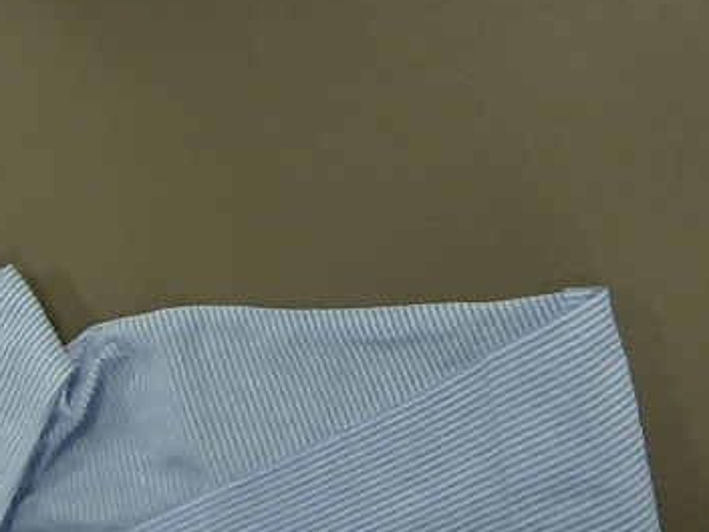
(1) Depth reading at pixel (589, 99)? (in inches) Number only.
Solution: 11.6
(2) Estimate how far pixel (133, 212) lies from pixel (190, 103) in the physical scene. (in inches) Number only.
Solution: 1.7
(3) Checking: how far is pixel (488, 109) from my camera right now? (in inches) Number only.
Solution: 11.9
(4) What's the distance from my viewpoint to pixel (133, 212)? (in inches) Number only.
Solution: 13.2
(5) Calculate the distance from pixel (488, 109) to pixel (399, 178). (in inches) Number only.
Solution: 1.4
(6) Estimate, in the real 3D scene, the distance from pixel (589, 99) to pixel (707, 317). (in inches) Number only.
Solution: 3.0
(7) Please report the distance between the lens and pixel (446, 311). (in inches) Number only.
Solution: 11.9
